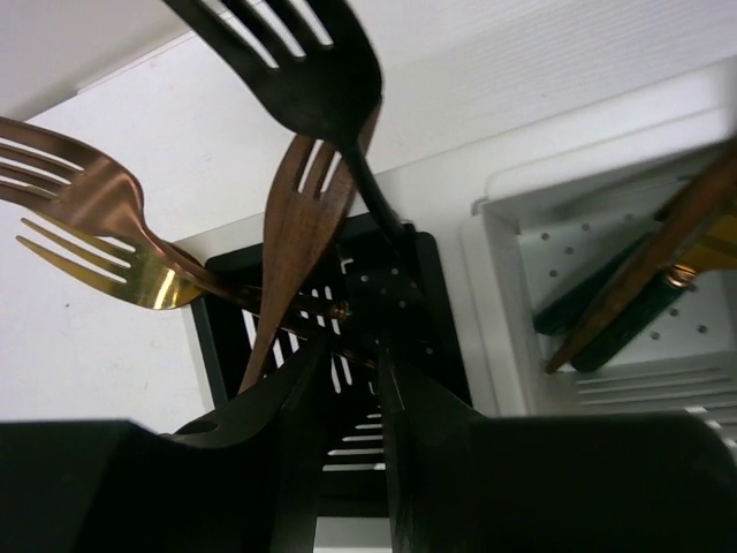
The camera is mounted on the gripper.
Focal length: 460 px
Quick one: is the copper fork at pixel (54,175) leftward of the tool tip?
a: No
b: Yes
=> b
how far in front of the tool tip is the copper fork at pixel (54,175), along the approach
=> 14 millimetres
